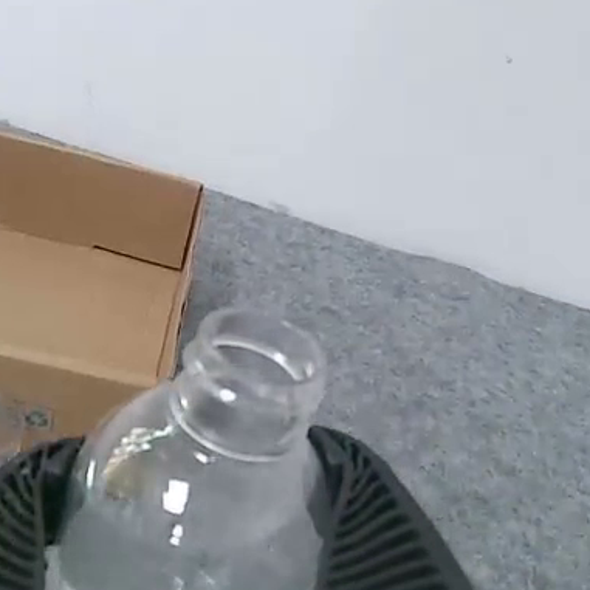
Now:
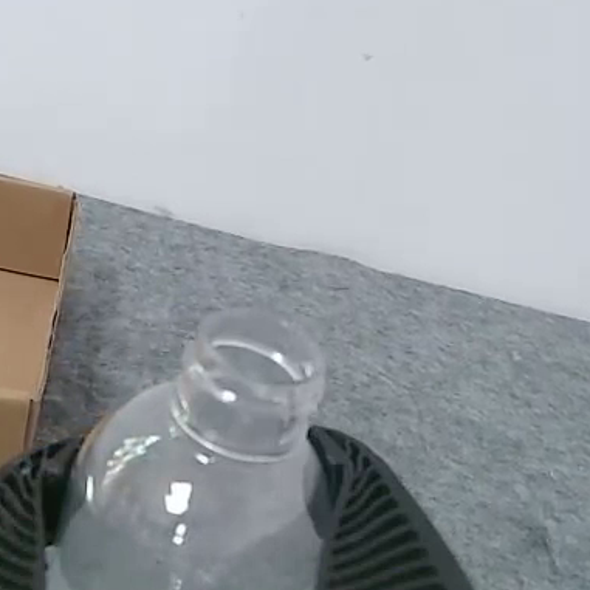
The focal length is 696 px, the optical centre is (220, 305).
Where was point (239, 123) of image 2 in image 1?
[365, 121]
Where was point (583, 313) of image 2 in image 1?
out of view
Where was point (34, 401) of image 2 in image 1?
hidden
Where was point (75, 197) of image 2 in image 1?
[201, 189]
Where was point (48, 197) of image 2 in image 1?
[176, 188]
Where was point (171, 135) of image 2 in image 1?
[294, 131]
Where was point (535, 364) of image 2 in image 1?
out of view
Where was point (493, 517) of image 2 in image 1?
out of view
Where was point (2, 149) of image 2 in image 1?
[127, 138]
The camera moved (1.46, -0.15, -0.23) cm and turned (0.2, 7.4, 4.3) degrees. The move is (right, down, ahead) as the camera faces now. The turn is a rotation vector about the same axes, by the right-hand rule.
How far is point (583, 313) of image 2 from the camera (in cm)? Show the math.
Match in image 1: out of view, so can't triangulate
Depth ≈ 57.4 cm
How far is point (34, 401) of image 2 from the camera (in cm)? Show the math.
Match in image 1: hidden, so can't triangulate
Depth ≈ 24.6 cm
